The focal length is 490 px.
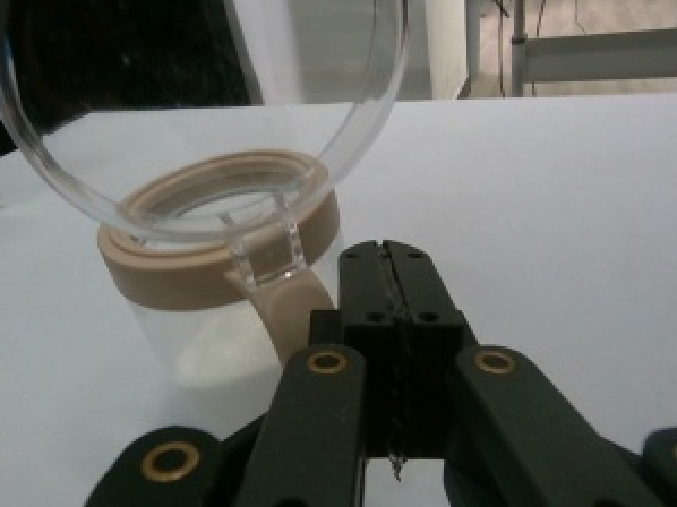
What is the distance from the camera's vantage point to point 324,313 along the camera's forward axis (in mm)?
98

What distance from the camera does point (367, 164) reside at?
0.390 metres

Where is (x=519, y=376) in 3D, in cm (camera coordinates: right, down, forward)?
(2.5, 1.7, 6.8)

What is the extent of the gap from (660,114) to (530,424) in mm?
412

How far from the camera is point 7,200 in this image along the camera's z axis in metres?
0.451

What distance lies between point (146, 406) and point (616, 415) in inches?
7.57

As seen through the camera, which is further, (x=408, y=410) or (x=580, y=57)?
(x=580, y=57)

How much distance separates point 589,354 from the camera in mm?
202

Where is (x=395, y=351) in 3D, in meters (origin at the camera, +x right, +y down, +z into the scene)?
(0.010, 0.017, 0.084)

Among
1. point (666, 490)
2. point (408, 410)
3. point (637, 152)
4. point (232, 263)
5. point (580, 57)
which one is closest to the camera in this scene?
point (666, 490)

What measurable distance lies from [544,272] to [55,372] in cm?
25.3

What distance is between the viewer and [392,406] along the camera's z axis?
8.5cm

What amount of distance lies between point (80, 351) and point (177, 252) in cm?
15.9

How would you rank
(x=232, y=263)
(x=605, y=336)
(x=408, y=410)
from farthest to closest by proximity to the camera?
1. (x=605, y=336)
2. (x=232, y=263)
3. (x=408, y=410)

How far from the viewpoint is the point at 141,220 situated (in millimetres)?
101

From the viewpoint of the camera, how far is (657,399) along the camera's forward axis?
0.181m

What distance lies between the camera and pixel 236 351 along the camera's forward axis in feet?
0.504

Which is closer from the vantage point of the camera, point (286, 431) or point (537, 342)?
point (286, 431)

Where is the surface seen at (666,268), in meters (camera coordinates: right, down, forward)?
(0.159, 0.007, 0.237)

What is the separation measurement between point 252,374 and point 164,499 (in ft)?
0.366

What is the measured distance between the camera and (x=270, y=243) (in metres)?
0.124

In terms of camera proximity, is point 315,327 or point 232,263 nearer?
point 315,327
